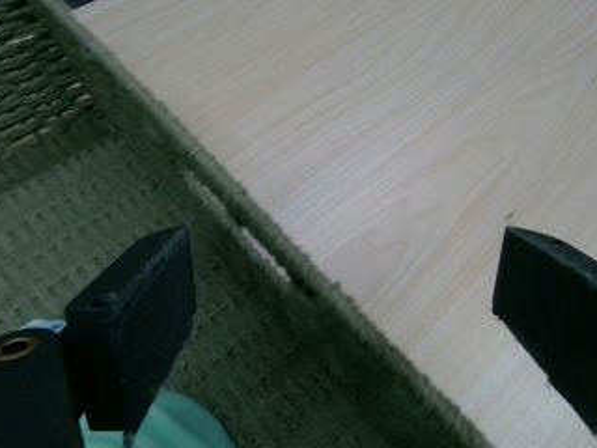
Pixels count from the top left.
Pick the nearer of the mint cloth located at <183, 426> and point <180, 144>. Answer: Point <180, 144>.
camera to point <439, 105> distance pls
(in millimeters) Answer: 331 millimeters.
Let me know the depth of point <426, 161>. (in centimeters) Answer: 30.3 centimeters.
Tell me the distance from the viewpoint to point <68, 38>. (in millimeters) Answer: 206 millimeters.
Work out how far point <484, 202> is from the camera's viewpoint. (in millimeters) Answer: 287 millimeters.
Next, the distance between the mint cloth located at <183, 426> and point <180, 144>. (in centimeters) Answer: 13.4 centimeters.
